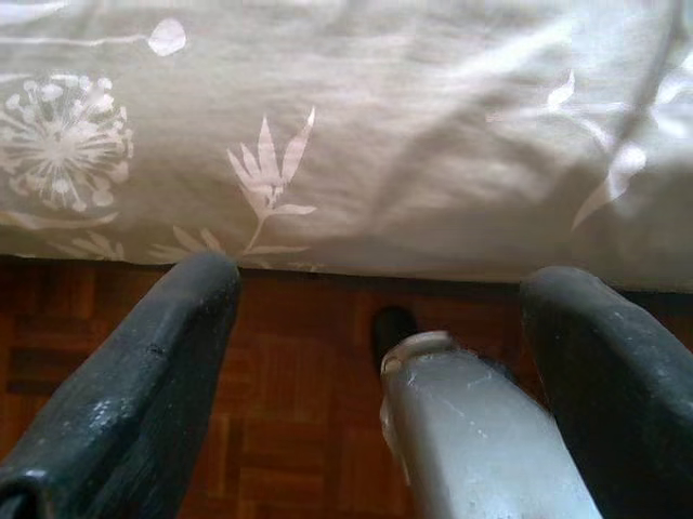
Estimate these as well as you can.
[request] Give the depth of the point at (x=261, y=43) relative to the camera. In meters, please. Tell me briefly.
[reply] From the viewpoint of this photo, the point at (x=261, y=43) is 0.242 m away.
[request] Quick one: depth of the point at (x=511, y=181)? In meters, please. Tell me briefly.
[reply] The point at (x=511, y=181) is at a depth of 0.236 m.
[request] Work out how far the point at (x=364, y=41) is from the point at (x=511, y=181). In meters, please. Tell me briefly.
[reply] The estimated distance from the point at (x=511, y=181) to the point at (x=364, y=41) is 0.111 m.
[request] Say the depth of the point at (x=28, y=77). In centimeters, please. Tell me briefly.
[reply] From the viewpoint of this photo, the point at (x=28, y=77) is 25.3 cm away.
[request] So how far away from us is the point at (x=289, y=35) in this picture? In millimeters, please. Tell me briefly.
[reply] The point at (x=289, y=35) is at a depth of 241 mm.
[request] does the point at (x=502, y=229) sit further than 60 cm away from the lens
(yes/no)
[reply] No.
